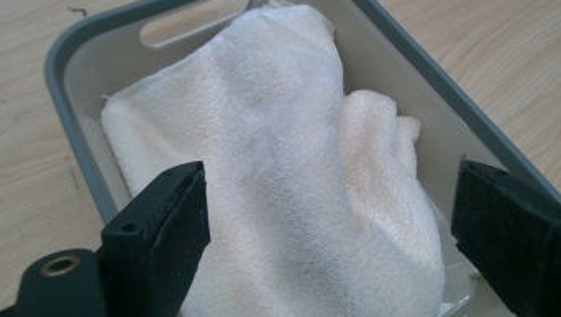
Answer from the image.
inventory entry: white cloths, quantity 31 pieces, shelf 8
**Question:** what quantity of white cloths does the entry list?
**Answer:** the entry lists 31 pieces.

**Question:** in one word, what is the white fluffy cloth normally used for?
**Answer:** drying

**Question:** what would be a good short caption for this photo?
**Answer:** gripper over towels in a bin

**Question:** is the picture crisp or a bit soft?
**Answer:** a bit soft and grainy

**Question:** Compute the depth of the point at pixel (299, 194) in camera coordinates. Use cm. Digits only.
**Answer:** 16.4

